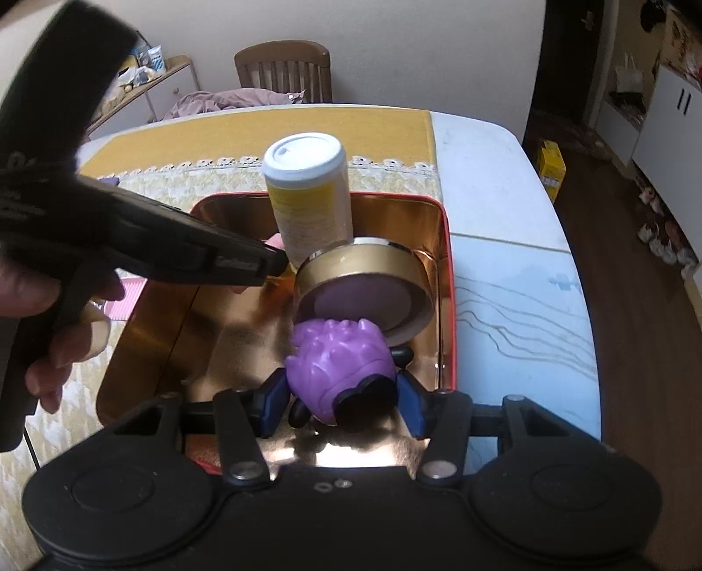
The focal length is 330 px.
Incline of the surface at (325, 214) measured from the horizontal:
88°
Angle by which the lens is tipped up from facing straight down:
38°
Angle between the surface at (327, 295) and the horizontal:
56°
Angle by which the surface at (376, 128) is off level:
2°
